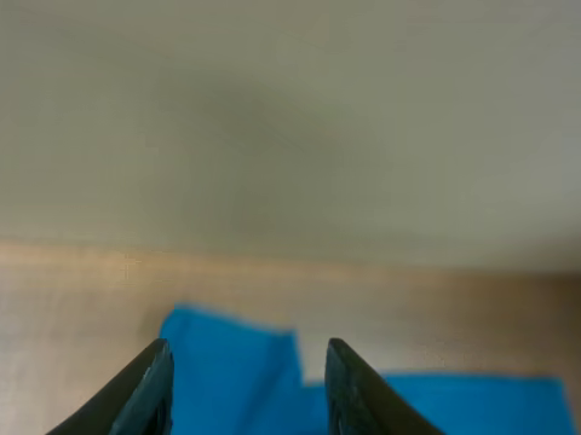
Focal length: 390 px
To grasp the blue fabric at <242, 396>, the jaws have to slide left.
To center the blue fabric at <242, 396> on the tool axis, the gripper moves 1.0 cm left and 28.1 cm down.
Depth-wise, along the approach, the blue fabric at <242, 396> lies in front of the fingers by 21.9 cm.
